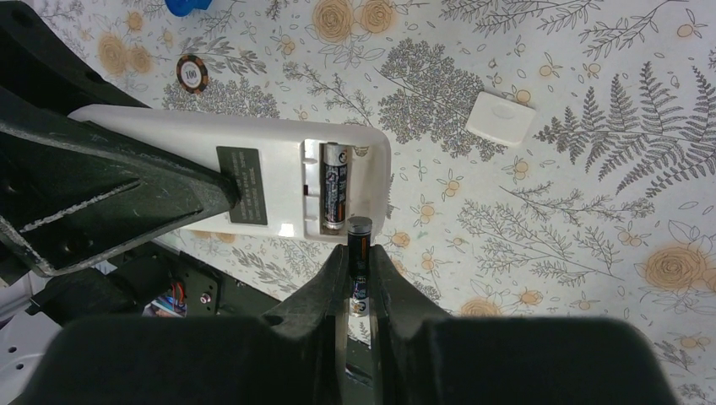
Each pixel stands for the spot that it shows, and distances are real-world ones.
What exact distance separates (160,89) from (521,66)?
38.0 cm

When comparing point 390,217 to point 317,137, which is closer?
point 317,137

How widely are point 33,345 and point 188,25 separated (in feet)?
1.161

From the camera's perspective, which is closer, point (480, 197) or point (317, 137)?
point (317, 137)

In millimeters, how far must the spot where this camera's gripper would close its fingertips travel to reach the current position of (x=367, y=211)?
18

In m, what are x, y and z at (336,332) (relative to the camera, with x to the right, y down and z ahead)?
(-0.006, 0.028, 0.082)

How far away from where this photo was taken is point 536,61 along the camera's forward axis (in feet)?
0.943

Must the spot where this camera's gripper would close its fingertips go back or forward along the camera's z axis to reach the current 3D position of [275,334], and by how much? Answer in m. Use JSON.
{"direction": "back", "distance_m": 0.107}

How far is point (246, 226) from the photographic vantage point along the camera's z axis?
0.532 feet

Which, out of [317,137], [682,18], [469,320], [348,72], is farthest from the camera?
[348,72]

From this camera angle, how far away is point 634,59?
267mm

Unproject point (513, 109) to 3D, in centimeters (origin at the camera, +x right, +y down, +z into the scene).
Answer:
(12.6, -8.1, 30.1)

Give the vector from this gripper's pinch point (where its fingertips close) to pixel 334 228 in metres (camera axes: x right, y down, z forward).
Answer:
(-0.011, -0.009, 0.012)

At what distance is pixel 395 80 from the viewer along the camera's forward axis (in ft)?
1.075

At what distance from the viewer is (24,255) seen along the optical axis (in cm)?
14.4

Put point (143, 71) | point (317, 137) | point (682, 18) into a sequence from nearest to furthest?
point (317, 137) < point (682, 18) < point (143, 71)

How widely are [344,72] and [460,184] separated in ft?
0.492

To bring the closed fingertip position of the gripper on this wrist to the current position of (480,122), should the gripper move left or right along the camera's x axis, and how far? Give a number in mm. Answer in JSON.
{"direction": "right", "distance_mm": 103}

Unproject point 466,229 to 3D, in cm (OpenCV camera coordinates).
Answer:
(10.3, 2.2, 35.6)

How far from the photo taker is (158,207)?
150mm

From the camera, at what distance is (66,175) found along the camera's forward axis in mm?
141

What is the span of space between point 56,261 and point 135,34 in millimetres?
353

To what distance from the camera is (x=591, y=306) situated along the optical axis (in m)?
0.343

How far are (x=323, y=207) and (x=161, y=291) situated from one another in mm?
433

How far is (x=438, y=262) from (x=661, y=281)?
0.193 m

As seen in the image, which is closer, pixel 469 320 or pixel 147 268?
pixel 469 320

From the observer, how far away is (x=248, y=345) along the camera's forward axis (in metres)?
0.034
